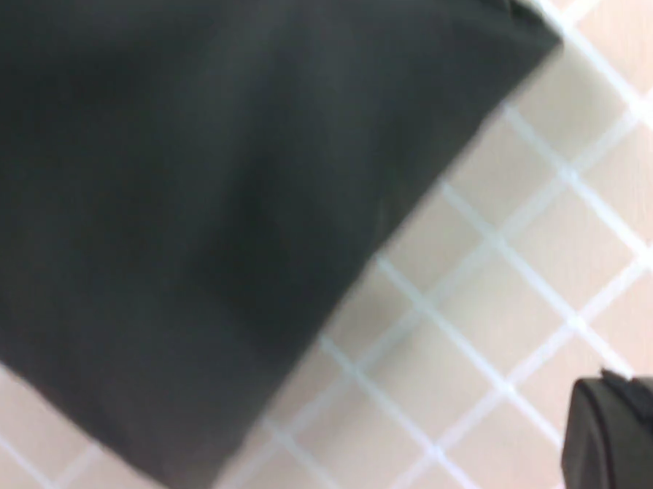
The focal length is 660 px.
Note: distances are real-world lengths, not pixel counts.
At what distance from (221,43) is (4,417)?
0.544ft

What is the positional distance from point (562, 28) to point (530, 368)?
0.134 m

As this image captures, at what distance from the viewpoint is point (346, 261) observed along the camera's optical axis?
9.74 inches

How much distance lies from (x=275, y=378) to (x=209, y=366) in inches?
0.99

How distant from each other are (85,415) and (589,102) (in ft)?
0.745

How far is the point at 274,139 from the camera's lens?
244 millimetres

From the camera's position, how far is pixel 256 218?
24.6cm

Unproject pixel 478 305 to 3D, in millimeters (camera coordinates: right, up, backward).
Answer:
(59, -24, -254)

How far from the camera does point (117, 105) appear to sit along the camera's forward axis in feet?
0.811

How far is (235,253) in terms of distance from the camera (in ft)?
0.809

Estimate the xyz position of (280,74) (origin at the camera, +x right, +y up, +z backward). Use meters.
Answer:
(-0.016, 0.061, -0.242)

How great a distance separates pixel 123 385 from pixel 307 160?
0.351 feet

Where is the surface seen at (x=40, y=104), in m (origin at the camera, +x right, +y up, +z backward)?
(-0.102, 0.050, -0.248)

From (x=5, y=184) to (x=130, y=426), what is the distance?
99 mm

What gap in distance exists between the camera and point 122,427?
255 mm

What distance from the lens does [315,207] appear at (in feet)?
0.802

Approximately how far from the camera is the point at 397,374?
0.256 meters

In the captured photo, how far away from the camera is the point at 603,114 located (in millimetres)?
254
